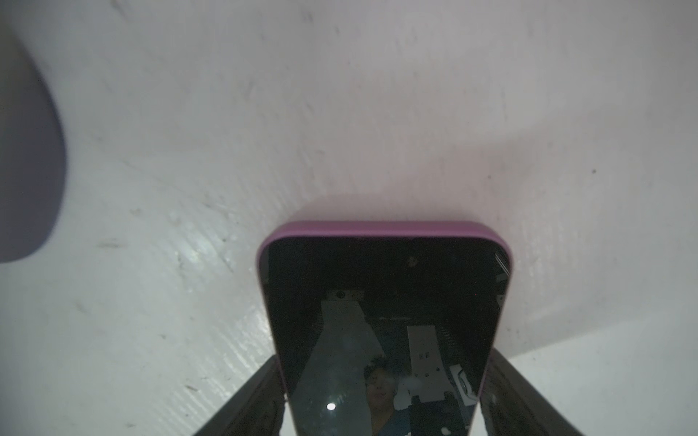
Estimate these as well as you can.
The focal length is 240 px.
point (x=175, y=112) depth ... 6.1 centimetres.
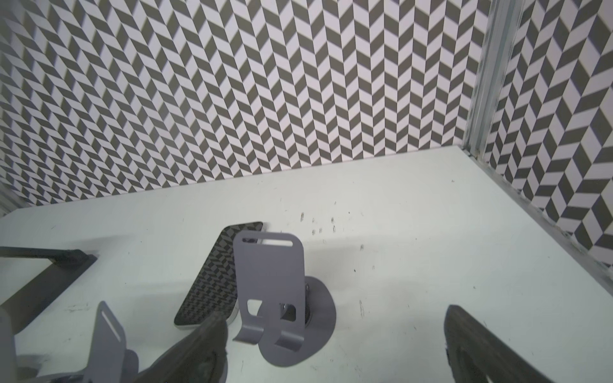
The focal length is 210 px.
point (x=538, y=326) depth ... 18.4 centimetres.
